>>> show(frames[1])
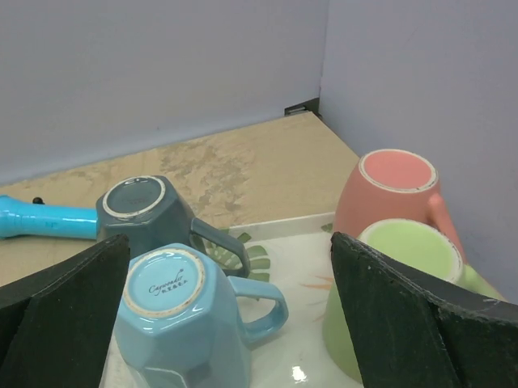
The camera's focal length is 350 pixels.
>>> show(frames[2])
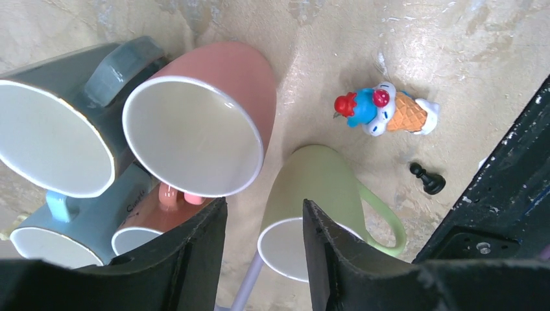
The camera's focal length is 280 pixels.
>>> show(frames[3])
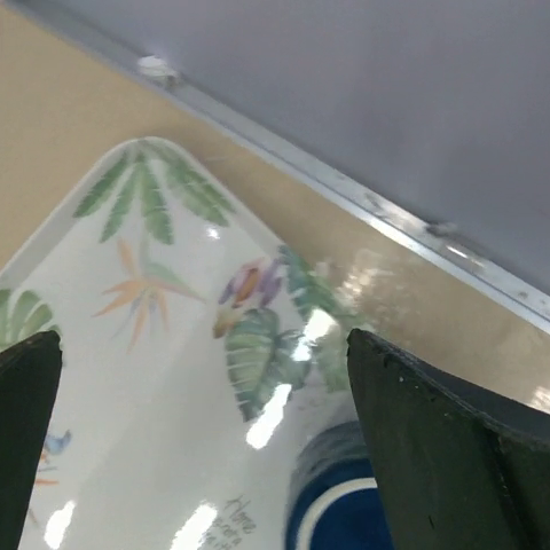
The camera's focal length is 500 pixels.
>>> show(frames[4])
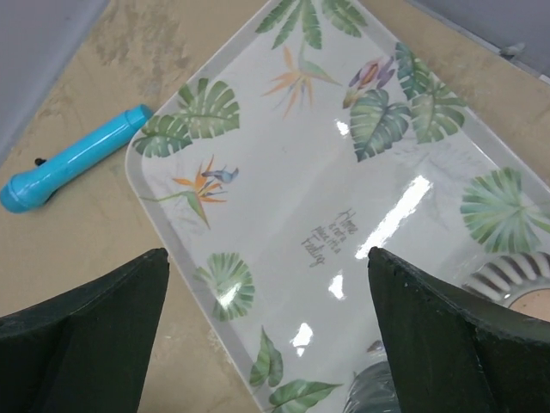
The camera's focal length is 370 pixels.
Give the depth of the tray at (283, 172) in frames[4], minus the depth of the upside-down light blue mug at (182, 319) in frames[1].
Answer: 18.9 cm
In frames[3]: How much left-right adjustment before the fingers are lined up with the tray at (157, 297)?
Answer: left: 3.0 cm
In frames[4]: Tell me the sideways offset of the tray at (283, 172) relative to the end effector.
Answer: right: 1.7 cm
